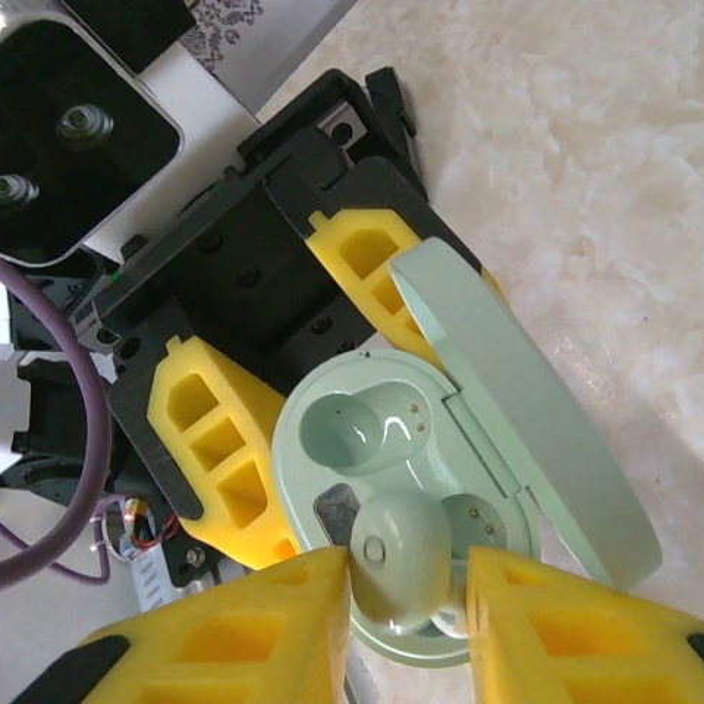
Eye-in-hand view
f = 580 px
Which way is the mint charging case seen at (311, 486) from the hand, and how far along each of the hand's axes (cm)?
=> Left by 1.8 centimeters, up by 0.4 centimeters, forward by 1.8 centimeters
What is the forward (approach-axis) distance from the jaw tips to the empty socket seen at (349, 431) (cm)?
=> 2.7 centimeters
What's the left-right and up-down distance between where the gripper is pointing and the empty socket seen at (349, 431) (cm)?
=> Left by 1.2 centimeters, up by 1.0 centimeters
